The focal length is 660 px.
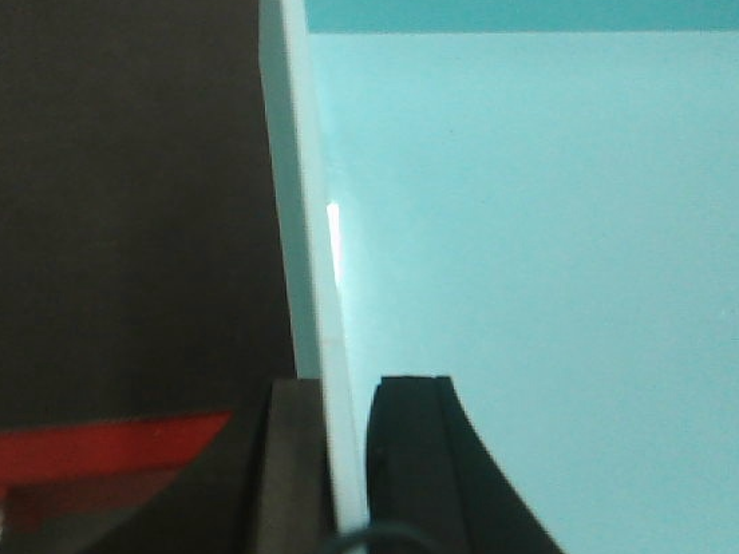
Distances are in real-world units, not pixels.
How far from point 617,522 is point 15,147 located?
470 mm

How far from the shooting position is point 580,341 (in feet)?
0.735

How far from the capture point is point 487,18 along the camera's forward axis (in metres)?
0.236

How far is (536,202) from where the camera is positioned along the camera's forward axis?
0.231 meters

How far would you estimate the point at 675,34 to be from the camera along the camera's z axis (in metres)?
0.262

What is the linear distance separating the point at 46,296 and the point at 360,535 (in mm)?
407

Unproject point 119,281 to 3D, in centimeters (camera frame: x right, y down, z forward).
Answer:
(-16.9, 0.3, 44.5)

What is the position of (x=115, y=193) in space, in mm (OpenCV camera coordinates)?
(-187, -61, 479)

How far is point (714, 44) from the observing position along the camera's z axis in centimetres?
26.5

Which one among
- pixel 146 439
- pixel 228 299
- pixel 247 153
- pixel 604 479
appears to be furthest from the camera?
pixel 247 153

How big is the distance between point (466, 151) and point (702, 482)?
0.428ft

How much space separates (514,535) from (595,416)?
0.154 m

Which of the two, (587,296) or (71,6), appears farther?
(71,6)

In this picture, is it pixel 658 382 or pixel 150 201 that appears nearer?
pixel 658 382

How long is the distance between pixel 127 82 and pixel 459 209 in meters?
0.414

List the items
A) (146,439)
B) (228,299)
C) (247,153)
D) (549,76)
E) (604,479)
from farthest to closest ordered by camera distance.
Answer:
(247,153) > (228,299) > (146,439) > (549,76) > (604,479)

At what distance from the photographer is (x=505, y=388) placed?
216mm

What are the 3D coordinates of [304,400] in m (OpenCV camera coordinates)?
(-0.010, 0.020, 0.107)

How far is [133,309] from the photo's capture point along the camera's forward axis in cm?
43.6

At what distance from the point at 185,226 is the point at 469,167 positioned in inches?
11.63

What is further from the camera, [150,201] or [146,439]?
[150,201]

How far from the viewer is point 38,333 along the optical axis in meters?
0.420

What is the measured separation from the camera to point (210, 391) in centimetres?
41.6
